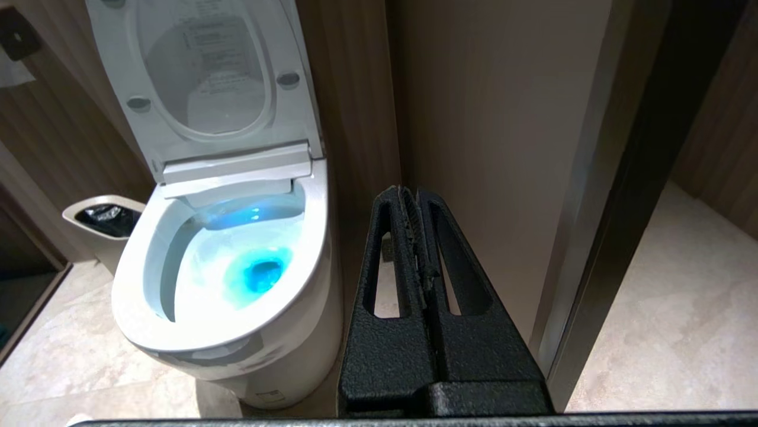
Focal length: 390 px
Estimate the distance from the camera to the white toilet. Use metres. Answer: 0.880
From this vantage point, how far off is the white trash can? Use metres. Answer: 1.053
